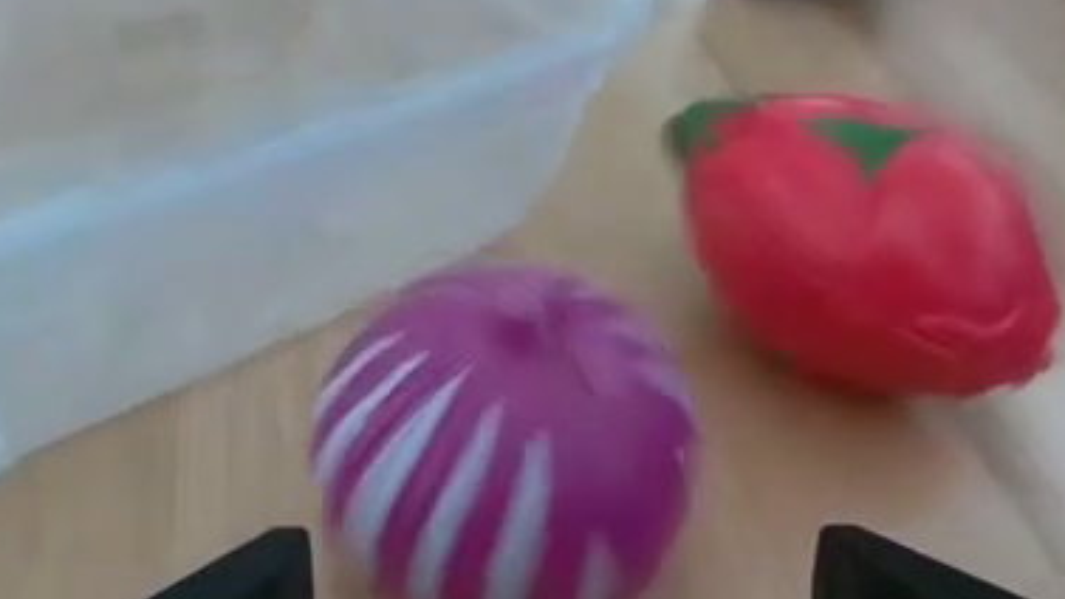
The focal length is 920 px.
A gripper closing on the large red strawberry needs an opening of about 5.6cm.
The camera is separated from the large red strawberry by 14.3cm.
